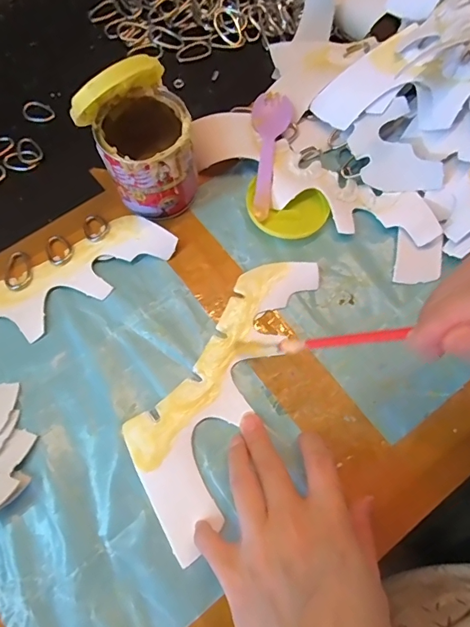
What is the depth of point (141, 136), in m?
0.264
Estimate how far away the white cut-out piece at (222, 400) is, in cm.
29.5
